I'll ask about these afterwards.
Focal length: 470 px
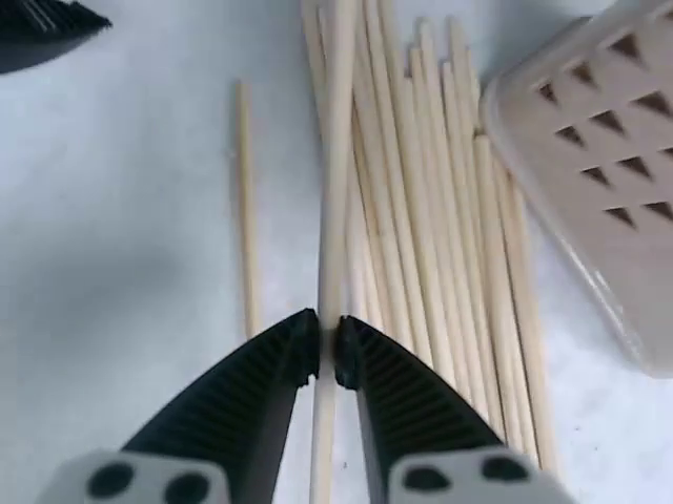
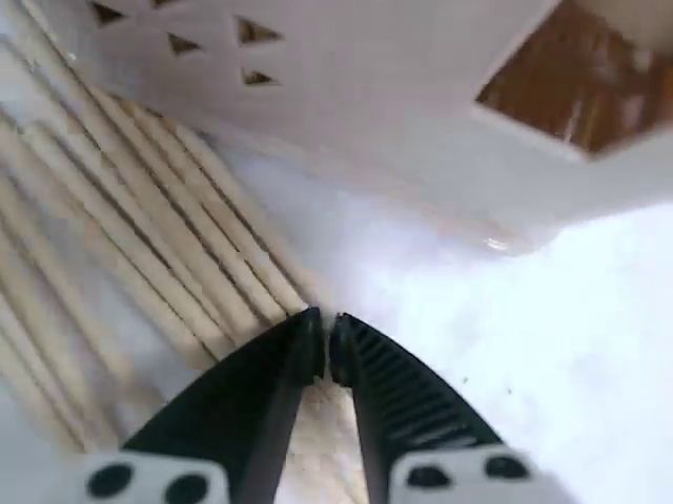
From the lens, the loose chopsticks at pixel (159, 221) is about 0.128 metres away.
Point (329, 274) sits 0.135 metres from the camera.
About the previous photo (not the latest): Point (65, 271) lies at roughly 0.167 metres from the camera.
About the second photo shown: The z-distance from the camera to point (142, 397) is 0.127 metres.
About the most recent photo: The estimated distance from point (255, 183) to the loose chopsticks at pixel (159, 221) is 0.028 metres.
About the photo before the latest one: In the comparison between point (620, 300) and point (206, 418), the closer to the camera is point (206, 418).
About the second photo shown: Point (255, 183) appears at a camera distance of 0.134 metres.
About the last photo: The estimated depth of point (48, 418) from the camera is 0.123 metres.
